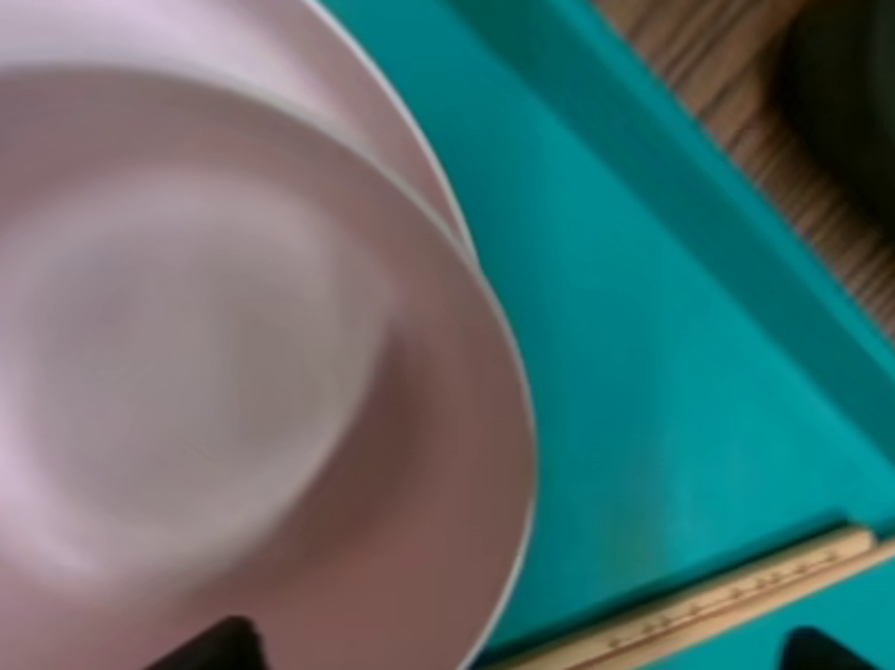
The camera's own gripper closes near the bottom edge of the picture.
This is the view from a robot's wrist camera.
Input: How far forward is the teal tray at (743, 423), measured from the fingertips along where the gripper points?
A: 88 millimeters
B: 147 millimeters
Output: A
